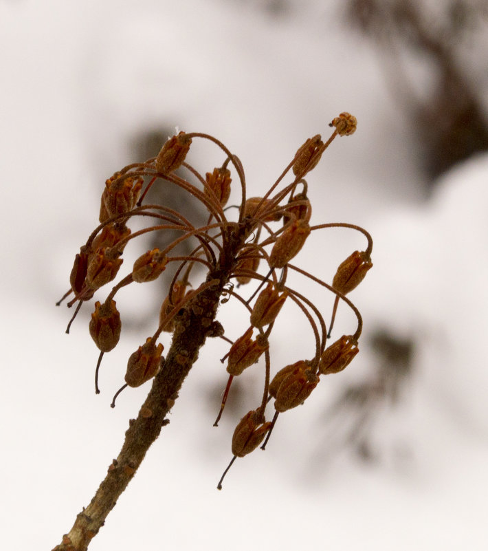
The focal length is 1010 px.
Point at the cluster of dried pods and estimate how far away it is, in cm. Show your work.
Pixel: (223, 264)
Edges: (107, 187), (346, 363)
Apparent span = √((346 - 107)² + (363 - 187)²) = 297 px
Real span ≈ 3.8 cm
Distance from the camera = focal length · real span / apparent span = 1010 · 3.8 / 297 = 12.9 cm
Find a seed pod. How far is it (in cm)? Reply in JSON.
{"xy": [105, 325], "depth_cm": 12.5}
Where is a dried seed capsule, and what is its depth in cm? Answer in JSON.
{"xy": [143, 363], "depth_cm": 12.5}
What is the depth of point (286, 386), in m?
0.128
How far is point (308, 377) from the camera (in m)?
0.128
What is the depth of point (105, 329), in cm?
12.5
